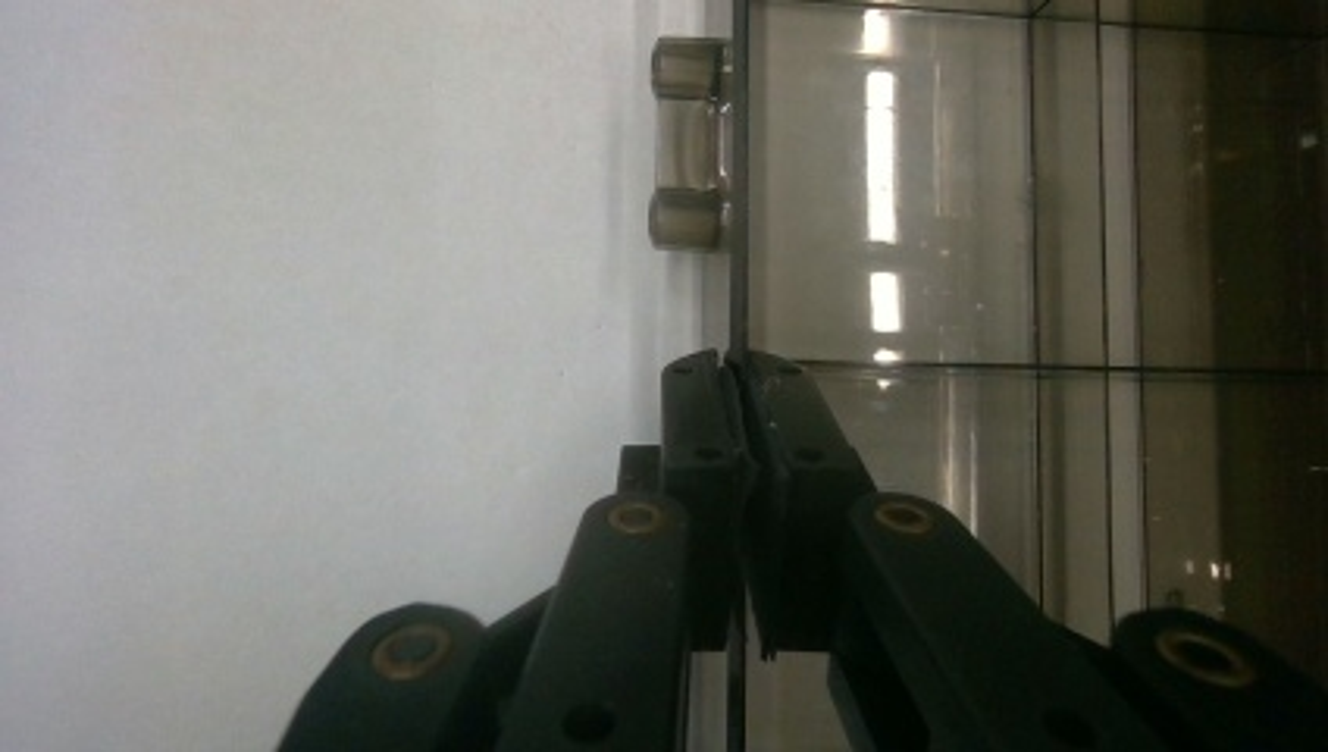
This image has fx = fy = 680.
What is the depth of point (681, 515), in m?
0.069
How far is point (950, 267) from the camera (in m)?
0.132
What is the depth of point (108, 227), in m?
0.115
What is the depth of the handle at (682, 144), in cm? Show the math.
True size ≈ 1.0 cm
Edge pixels: (657, 144), (720, 145)
Size in the image = √((720 − 657)² + (145 − 144)²) = 63 px
Distance = focal length × true size ÷ size in the image = 680 × 1.0 ÷ 63 = 10.8 cm
